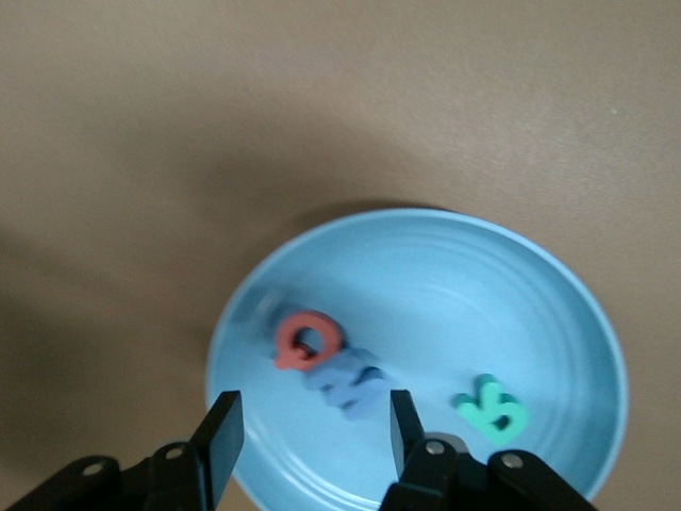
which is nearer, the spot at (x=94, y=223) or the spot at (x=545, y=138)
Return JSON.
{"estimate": "spot at (x=545, y=138)"}

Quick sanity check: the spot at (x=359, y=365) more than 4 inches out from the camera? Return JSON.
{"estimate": true}

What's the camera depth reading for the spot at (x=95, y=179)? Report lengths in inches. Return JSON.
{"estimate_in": 8.3}

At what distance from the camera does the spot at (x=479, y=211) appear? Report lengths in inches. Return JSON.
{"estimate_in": 7.6}

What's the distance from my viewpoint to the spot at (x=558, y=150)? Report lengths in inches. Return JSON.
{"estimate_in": 7.2}

